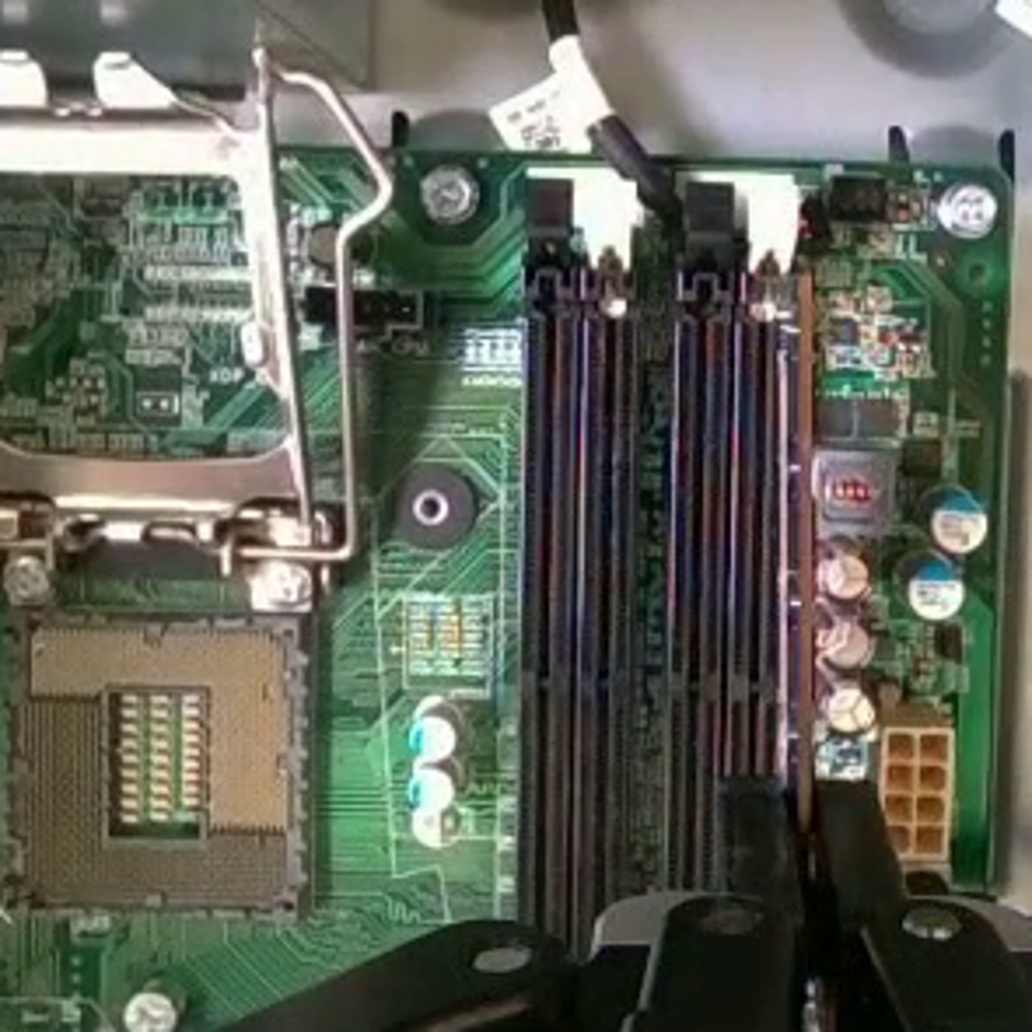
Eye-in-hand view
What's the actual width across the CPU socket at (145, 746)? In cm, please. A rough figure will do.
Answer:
Roughly 4 centimetres.
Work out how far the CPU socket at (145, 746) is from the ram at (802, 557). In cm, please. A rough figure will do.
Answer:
Roughly 10 centimetres.
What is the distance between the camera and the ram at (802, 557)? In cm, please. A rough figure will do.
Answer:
Roughly 19 centimetres.
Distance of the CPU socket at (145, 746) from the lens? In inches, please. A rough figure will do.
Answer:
Roughly 8 inches.
